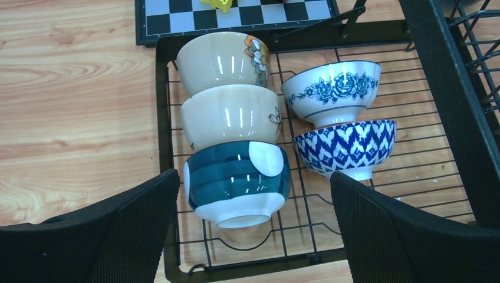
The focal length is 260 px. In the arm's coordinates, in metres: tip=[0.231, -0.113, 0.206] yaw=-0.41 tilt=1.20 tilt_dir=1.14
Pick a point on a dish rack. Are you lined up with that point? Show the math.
Dish rack: pixel (460, 85)
Going straight down, the gripper lands at: (249, 194)
Gap right in the picture ≈ 0.090 m
Gap up in the picture ≈ 0.033 m
Picture right, in the arm's axes = (cos(yaw), sin(yaw)) = (cos(-0.41), sin(-0.41)) = (0.917, -0.399)
Picture up, in the arm's axes = (-sin(yaw), cos(yaw)) = (0.399, 0.917)
Move = gap right * picture right + gap up * picture up = 0.090 * (0.917, -0.399) + 0.033 * (0.399, 0.917) = (0.096, -0.006) m
New position = tip + move = (0.231, -0.113) + (0.096, -0.006) = (0.327, -0.119) m
Length of the move = sqrt(0.096^2 + (-0.006)^2) = 0.096 m
Lined up (within 0.02 m)? 0.096 >= 0.02, so no
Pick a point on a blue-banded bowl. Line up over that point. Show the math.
Blue-banded bowl: pixel (236, 171)
Going straight down, the gripper lands at: (249, 194)
Gap right in the picture ≈ -0.013 m
Gap up in the picture ≈ 0.019 m
Picture right, in the arm's axes = (cos(yaw), sin(yaw)) = (cos(-0.41), sin(-0.41)) = (0.917, -0.399)
Picture up, in the arm's axes = (-sin(yaw), cos(yaw)) = (0.399, 0.917)
Move = gap right * picture right + gap up * picture up = -0.013 * (0.917, -0.399) + 0.019 * (0.399, 0.917) = (-0.004, 0.023) m
New position = tip + move = (0.231, -0.113) + (-0.004, 0.023) = (0.227, -0.090) m
Length of the move = sqrt((-0.004)^2 + 0.023^2) = 0.023 m
Lined up to begin with (within 0.02 m)? 0.023 >= 0.02, so no
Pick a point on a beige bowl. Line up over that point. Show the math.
Beige bowl: pixel (232, 113)
Going straight down, the gripper lands at: (249, 194)
Gap right in the picture ≈ -0.020 m
Gap up in the picture ≈ 0.075 m
Picture right, in the arm's axes = (cos(yaw), sin(yaw)) = (cos(-0.41), sin(-0.41)) = (0.917, -0.399)
Picture up, in the arm's axes = (-sin(yaw), cos(yaw)) = (0.399, 0.917)
Move = gap right * picture right + gap up * picture up = -0.020 * (0.917, -0.399) + 0.075 * (0.399, 0.917) = (0.012, 0.077) m
New position = tip + move = (0.231, -0.113) + (0.012, 0.077) = (0.243, -0.036) m
Length of the move = sqrt(0.012^2 + 0.077^2) = 0.078 m
Lined up to begin with (within 0.02 m)? 0.078 >= 0.02, so no
